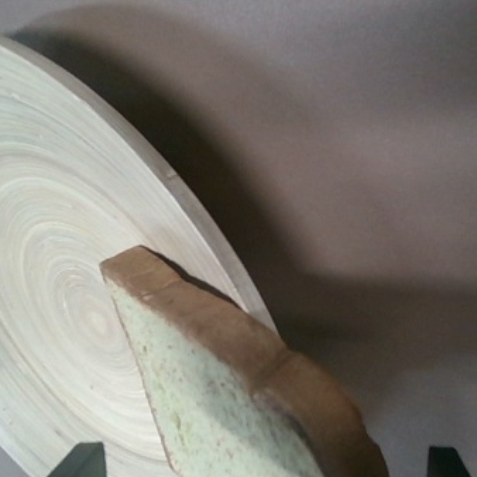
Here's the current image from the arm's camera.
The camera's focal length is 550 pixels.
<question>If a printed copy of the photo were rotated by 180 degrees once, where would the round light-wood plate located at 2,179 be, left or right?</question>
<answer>right</answer>
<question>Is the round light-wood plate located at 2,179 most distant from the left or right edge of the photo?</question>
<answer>right</answer>
